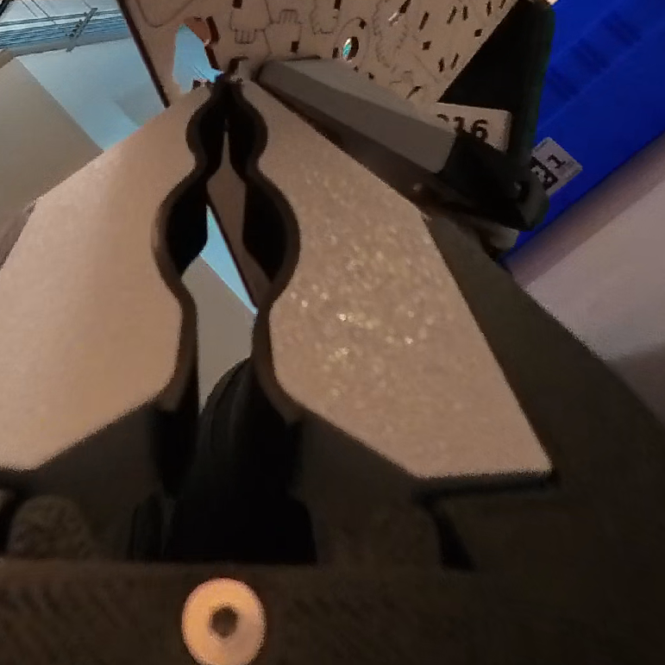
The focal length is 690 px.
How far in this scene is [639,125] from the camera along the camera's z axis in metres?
0.44

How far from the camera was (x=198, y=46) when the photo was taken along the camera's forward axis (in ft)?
0.47

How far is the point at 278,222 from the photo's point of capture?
3.85 inches

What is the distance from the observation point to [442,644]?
58 mm

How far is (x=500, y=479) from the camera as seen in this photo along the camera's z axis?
0.07 m

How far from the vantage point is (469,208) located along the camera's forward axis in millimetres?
221

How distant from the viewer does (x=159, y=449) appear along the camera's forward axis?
0.07 metres

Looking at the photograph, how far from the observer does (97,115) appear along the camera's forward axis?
441.0 centimetres
